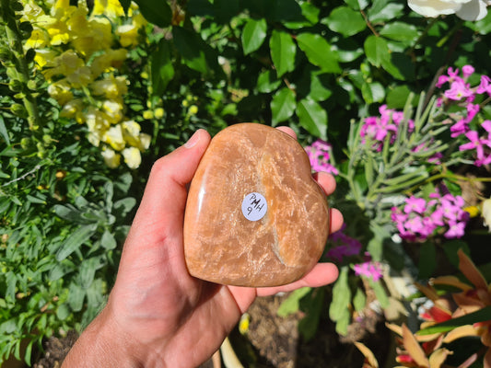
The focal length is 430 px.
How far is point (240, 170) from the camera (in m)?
0.282
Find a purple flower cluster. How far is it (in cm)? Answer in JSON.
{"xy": [431, 217], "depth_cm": 37.0}
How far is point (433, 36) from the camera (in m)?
0.365
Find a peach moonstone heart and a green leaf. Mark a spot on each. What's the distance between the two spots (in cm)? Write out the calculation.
Peach moonstone heart: pixel (254, 210), depth ≈ 28.8 cm
Green leaf: pixel (341, 302), depth ≈ 43.2 cm
Difference across the image ≈ 13.6 cm
Depth difference = 43.2 - 28.8 = 14.4 cm
Total distance = √(difference across the image² + depth difference²) = √(13.6² + 14.4²) = 19.8 cm
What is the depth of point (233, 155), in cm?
28.2
